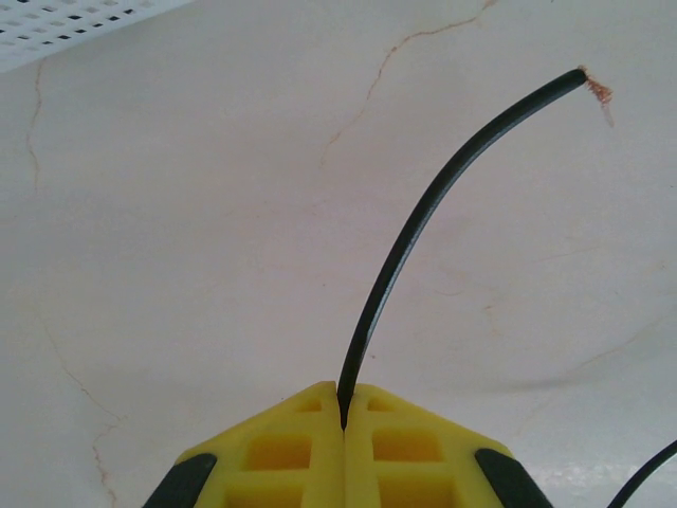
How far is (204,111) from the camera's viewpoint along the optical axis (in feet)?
0.725

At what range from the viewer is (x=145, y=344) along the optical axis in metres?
0.231

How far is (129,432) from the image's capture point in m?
0.234

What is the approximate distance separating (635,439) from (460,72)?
0.176 meters

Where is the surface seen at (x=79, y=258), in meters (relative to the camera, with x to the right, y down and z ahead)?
(-0.152, 0.003, 0.242)

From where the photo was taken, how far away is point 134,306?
23.3 cm

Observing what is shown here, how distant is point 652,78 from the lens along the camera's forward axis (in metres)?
0.171

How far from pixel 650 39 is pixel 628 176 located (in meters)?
0.057

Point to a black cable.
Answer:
[423, 212]

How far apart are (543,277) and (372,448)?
0.144 meters

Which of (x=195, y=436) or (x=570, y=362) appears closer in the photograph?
(x=570, y=362)

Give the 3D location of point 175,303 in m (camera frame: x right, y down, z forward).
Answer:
(-0.090, 0.027, 0.226)

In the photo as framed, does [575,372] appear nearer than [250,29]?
Yes

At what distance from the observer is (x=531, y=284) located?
0.183 m

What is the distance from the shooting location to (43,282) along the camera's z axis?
24.9 cm

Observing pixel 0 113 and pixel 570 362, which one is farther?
pixel 0 113

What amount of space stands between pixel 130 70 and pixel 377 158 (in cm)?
15.1

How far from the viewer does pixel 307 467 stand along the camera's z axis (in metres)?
0.067
